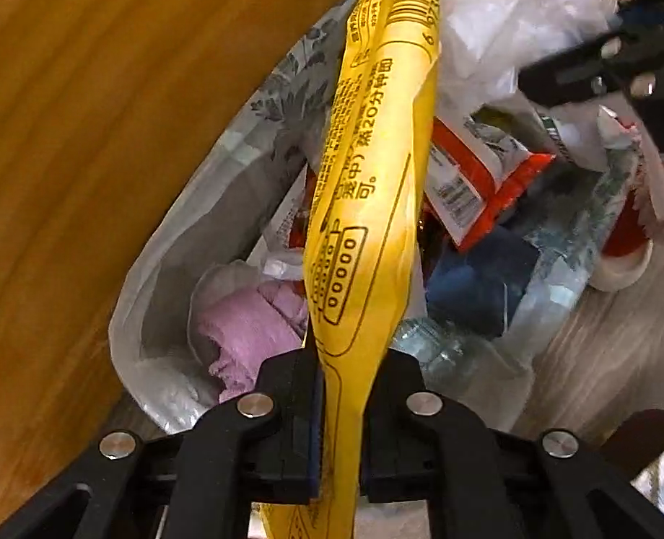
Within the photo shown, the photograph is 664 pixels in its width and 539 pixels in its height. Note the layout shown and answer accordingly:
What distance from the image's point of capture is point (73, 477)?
5.5cm

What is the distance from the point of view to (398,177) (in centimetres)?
8.2

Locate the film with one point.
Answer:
(494, 27)

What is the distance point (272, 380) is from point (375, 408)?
0.069 ft

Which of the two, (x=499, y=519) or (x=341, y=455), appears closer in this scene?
(x=499, y=519)

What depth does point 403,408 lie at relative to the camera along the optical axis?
0.251ft

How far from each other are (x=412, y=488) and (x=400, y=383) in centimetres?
2.4

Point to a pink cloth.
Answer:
[249,323]

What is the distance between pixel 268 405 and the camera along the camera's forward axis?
76 mm

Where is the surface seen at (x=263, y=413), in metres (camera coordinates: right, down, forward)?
(-0.012, 0.025, 0.074)

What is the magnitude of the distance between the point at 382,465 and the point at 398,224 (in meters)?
0.043

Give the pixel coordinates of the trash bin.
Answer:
(169, 280)

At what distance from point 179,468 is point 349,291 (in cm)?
4.3

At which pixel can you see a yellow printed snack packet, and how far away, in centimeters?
(379,186), 8.2 centimeters

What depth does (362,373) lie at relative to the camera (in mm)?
80

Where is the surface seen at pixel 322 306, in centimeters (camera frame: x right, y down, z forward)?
(-0.2, 0.7, 8.5)

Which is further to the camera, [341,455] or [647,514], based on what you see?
[341,455]

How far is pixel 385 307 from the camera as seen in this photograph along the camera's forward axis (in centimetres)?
8.1

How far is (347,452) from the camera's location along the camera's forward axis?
0.077m

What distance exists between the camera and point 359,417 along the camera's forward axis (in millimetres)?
78
